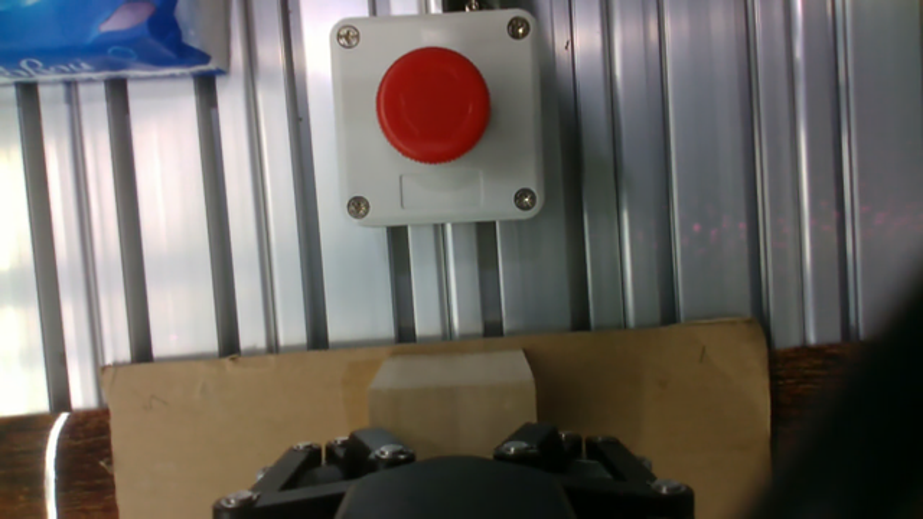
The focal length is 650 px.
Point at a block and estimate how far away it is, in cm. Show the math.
Position in the image: (450, 392)
Edges: (370, 410), (535, 400)
Apparent size = sqrt((535 - 370)^2 + (410 - 400)^2) = 165 px
True size ≈ 5.3 cm
Distance from the camera = focal length * true size / apparent size = 650 * 5.3 / 165 = 20.9 cm
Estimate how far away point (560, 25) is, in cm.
28.5
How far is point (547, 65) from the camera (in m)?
0.287
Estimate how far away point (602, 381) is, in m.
0.287
